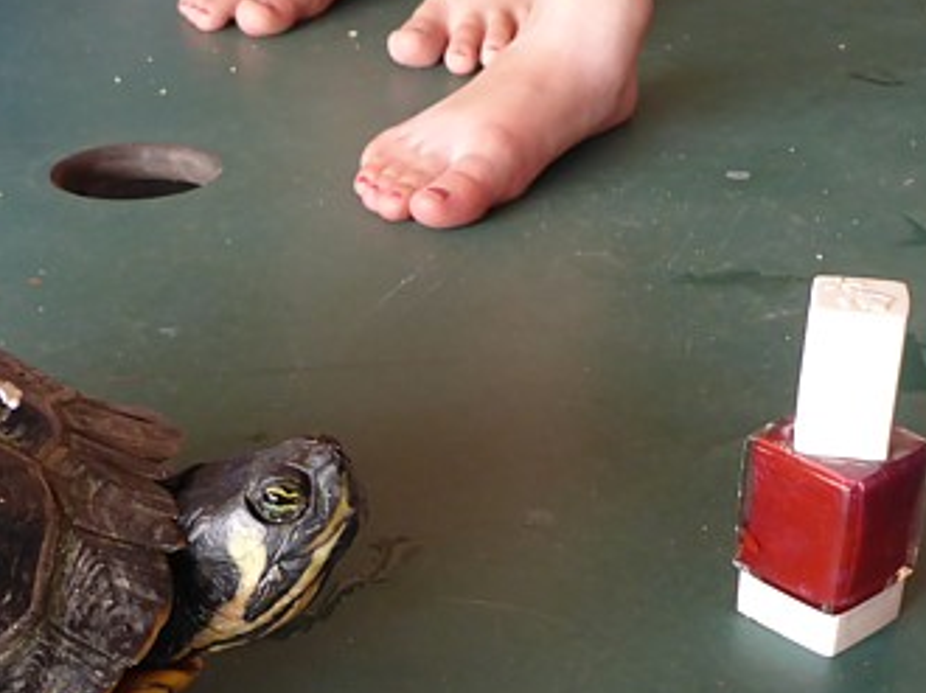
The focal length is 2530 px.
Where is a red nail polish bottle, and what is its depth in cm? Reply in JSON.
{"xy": [834, 478], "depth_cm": 52.8}
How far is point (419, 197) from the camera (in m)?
0.726
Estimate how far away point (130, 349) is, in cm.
66.9
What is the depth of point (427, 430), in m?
0.630
